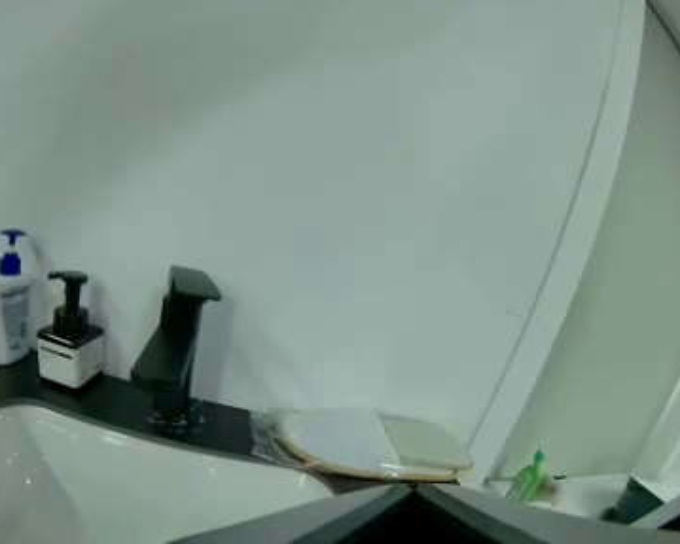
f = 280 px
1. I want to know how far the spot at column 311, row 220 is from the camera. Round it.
Its depth is about 39 cm.
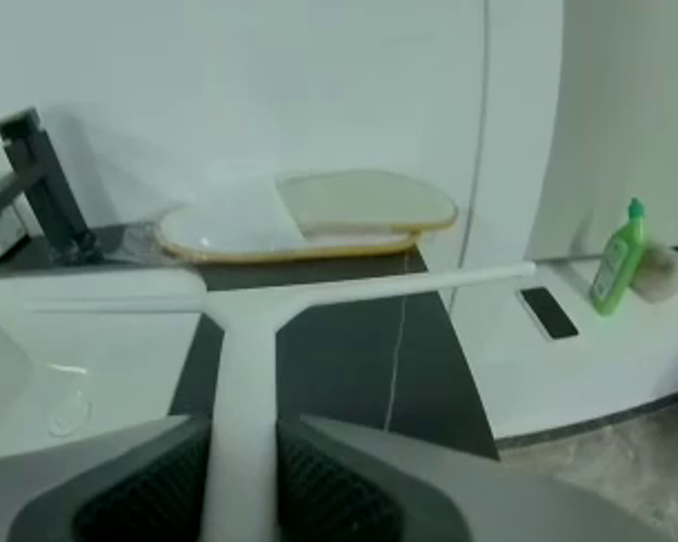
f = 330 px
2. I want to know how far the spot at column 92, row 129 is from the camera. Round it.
Its depth is about 31 cm.
